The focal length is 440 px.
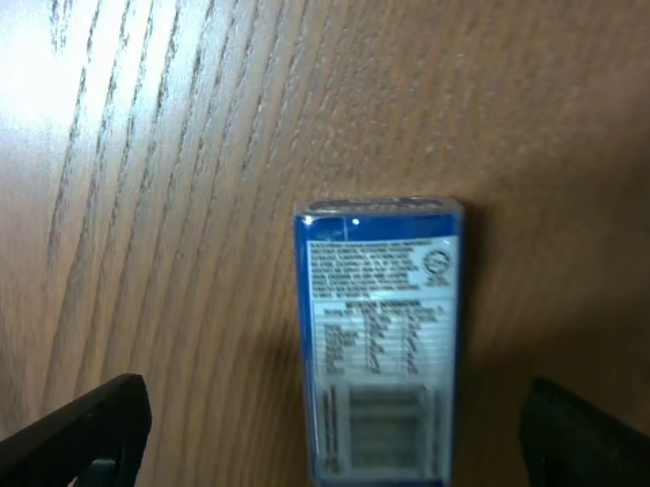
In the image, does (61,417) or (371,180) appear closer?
(61,417)

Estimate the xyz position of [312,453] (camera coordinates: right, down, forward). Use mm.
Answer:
(-3, 57, 117)

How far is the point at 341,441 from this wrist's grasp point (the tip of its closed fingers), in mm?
27

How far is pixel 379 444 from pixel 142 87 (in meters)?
0.113

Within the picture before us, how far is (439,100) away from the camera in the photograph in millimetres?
112

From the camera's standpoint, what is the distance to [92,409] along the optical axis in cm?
7.7

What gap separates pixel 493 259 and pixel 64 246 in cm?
12.3

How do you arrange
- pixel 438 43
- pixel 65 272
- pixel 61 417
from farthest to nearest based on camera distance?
1. pixel 65 272
2. pixel 438 43
3. pixel 61 417

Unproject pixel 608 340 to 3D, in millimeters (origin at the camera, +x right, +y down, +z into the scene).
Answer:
(83, 28, 127)

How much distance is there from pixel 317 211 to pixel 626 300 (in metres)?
0.094

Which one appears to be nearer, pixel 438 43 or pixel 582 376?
pixel 438 43

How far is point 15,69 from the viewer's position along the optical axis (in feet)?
0.379

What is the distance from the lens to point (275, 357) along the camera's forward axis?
0.439 ft

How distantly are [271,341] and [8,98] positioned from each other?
0.322ft

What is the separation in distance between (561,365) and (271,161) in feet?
0.342

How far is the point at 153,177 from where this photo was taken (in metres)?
0.122

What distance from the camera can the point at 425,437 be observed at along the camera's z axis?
11.3 centimetres

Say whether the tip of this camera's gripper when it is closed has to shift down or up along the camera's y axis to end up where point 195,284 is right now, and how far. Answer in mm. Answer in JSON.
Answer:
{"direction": "up", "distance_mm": 22}

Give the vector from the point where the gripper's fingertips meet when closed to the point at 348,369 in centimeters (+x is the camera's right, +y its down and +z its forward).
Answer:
(0.6, -0.3, 1.4)

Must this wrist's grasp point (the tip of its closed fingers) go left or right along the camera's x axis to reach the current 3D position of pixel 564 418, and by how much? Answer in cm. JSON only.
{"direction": "right", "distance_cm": 4.2}

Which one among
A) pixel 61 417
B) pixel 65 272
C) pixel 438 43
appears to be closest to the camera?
pixel 61 417

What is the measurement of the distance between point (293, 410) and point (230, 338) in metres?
0.031

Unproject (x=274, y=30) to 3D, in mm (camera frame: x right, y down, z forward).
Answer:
(-13, -54, 110)

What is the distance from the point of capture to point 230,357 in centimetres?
13.5

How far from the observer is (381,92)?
113 millimetres

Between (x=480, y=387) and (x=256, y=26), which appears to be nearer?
(x=256, y=26)

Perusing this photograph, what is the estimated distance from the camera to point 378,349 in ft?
0.351
